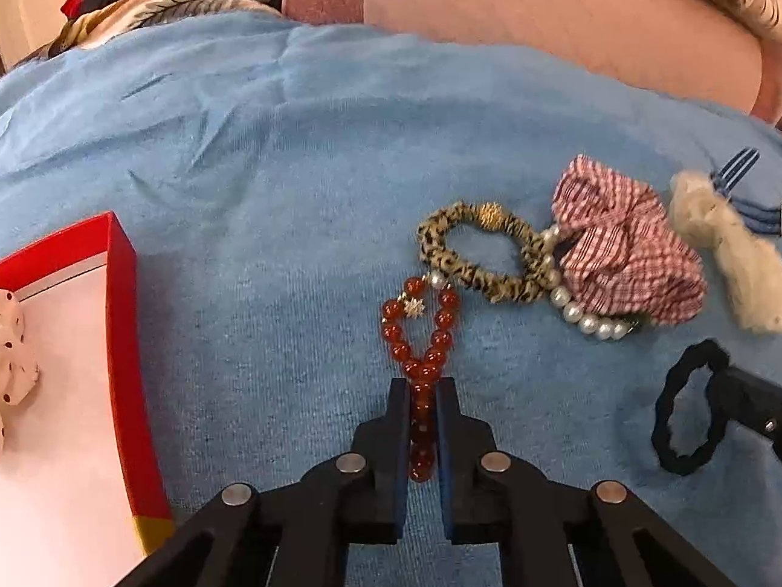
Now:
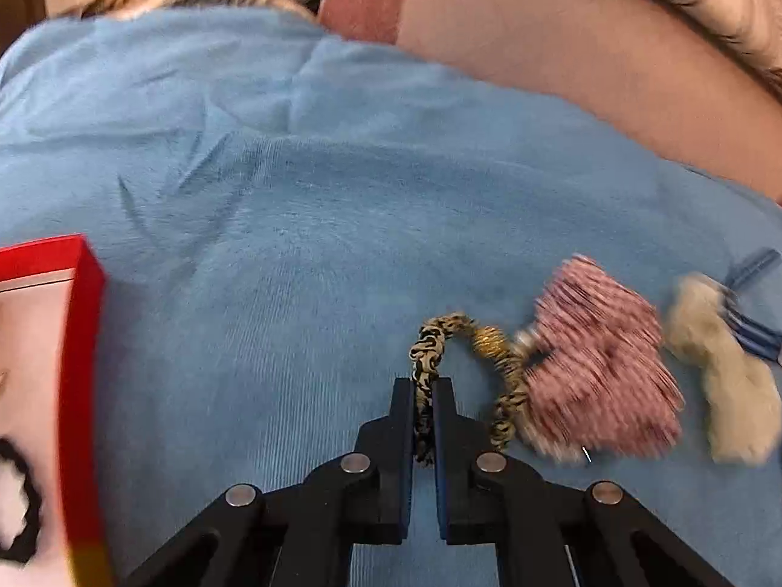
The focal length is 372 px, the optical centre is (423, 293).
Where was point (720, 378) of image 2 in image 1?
[732, 253]
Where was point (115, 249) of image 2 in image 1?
[142, 228]
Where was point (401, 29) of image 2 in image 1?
[365, 7]
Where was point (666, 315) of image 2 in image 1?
[668, 207]
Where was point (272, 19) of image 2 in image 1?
[242, 18]
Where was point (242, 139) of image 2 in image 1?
[250, 110]
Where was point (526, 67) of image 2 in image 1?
[487, 22]
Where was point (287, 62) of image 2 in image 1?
[268, 50]
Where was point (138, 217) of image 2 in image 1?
[159, 197]
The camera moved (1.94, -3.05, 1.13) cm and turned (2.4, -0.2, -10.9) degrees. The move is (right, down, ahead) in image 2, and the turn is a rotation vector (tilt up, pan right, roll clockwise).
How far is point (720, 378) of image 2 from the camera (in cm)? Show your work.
Match in image 1: (732, 253)
Lens distortion: too large to triangulate
Estimated depth ≈ 14.4 cm
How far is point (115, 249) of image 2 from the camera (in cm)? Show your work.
Match in image 1: (142, 228)
Lens distortion: too large to triangulate
Estimated depth ≈ 13.6 cm
